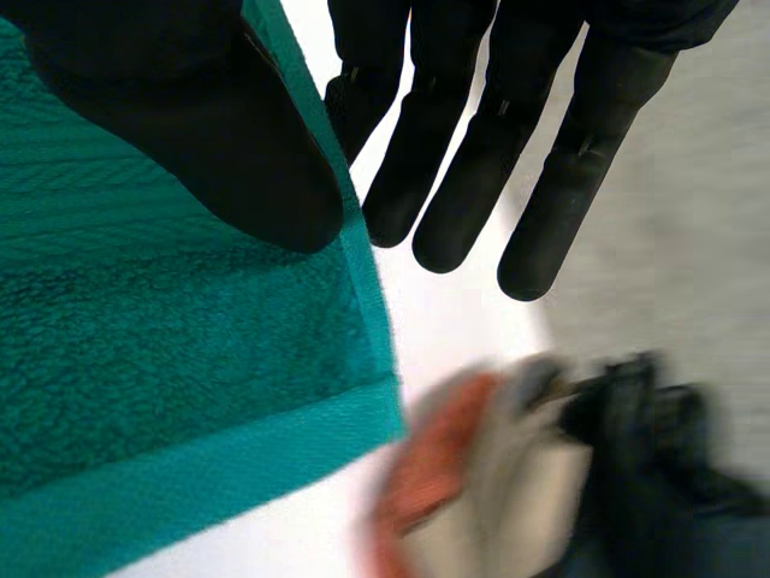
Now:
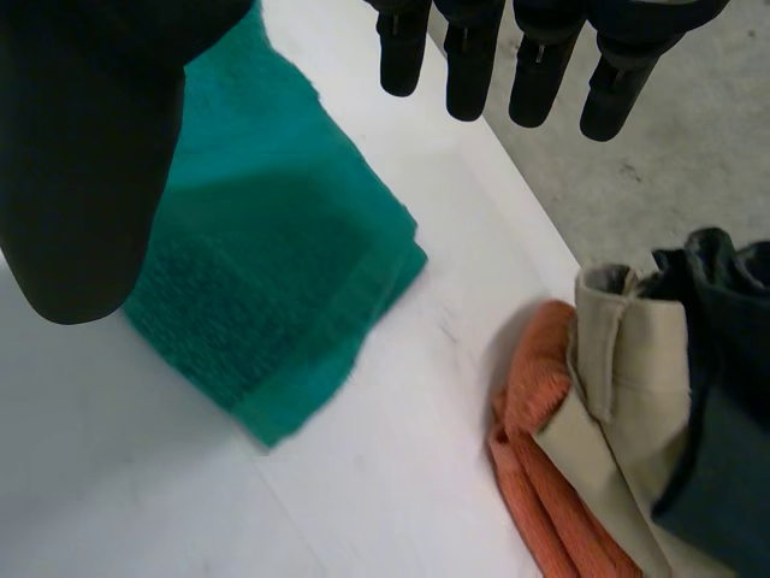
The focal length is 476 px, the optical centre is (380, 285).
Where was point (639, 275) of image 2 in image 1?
[573, 376]
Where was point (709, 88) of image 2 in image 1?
[704, 199]
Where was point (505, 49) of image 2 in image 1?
hidden
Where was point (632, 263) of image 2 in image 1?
[587, 340]
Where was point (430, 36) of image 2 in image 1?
hidden
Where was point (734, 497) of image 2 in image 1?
out of view
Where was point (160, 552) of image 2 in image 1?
out of view
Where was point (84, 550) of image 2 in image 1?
out of view
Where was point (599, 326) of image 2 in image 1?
[495, 448]
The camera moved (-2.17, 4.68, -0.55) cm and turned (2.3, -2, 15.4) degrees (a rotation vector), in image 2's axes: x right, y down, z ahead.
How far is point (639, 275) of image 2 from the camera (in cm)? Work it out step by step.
In image 1: (573, 376)
Lens distortion: small
Without the rotation = (573, 376) rotated by (-2.3, 2, -15.4) degrees = (614, 339)
Shift in y = 339 − 275 = 64 px
Pixels from centre = 339 − 285 = 54 px
Depth = (focal length × move down − pixels from centre × move ahead) / shift = (476 × 4.68 − 54 × (-0.55)) / 64 = (2227.68 − (-29.7)) / 64 = 2257.38 / 64 = 35.3 cm
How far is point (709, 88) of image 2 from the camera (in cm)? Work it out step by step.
In image 1: (704, 199)
Lens distortion: small
Without the rotation = (704, 199) rotated by (-2.3, 2, -15.4) degrees = (692, 131)
Shift in y = 131 − 88 = 43 px
Pixels from centre = 131 − 285 = -154 px
Depth = (focal length × move down − pixels from centre × move ahead) / shift = (476 × 4.68 − (-154) × (-0.55)) / 43 = (2227.68 − 84.7) / 43 = 2142.98 / 43 = 49.8 cm
